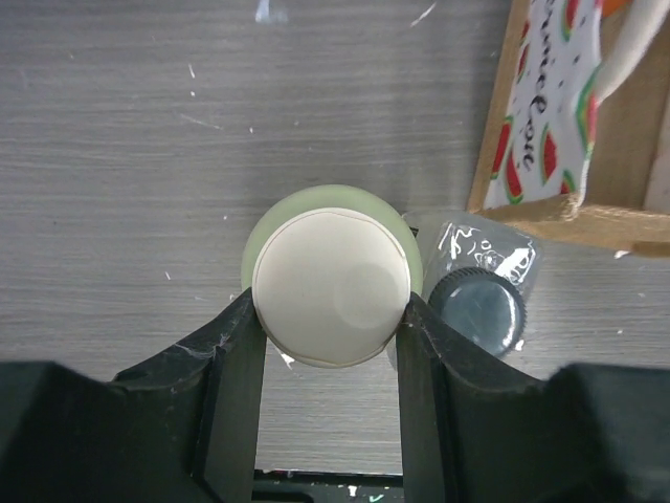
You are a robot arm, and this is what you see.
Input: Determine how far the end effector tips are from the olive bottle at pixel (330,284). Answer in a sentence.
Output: From the fingertips, the distance to the olive bottle at pixel (330,284) comes to 27 mm.
